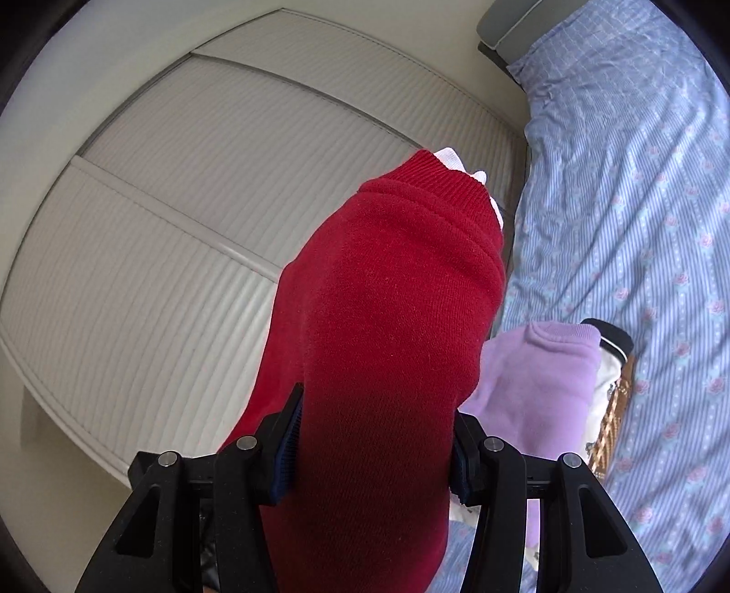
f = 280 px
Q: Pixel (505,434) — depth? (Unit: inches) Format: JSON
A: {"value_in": 8.5}
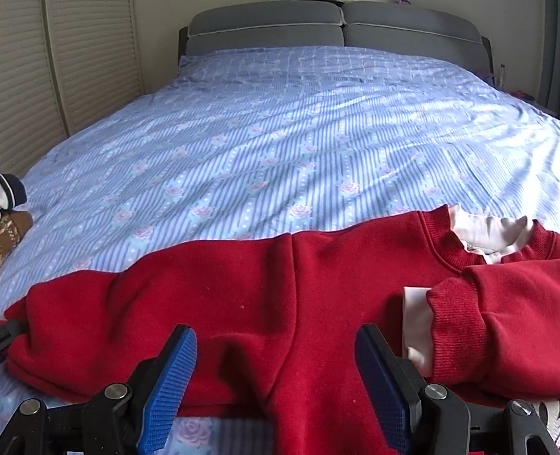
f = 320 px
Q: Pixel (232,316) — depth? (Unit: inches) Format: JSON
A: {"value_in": 8.3}
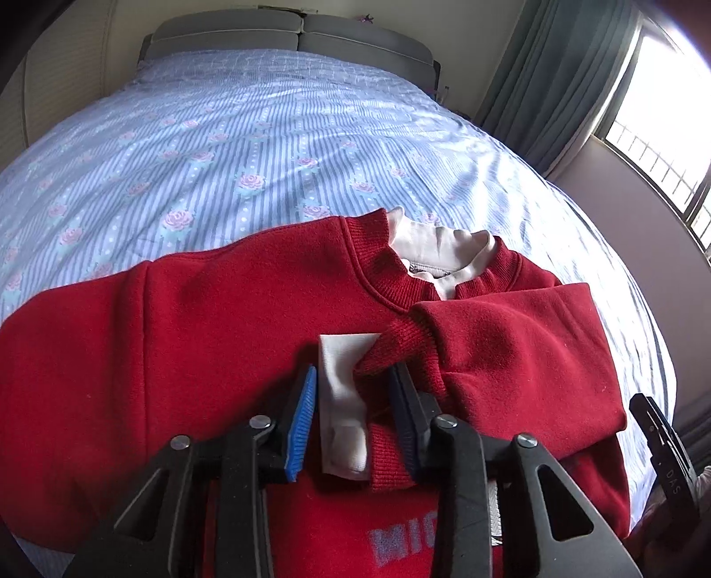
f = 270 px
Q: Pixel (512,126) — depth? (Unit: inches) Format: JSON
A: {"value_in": 55.2}
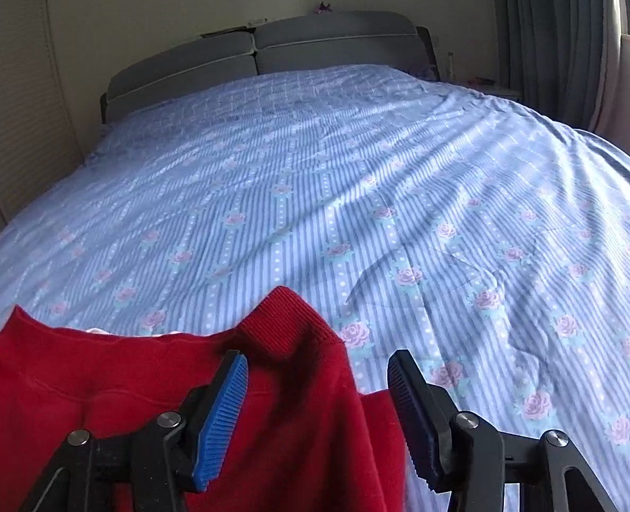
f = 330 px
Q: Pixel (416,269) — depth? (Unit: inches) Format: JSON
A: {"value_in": 9.8}
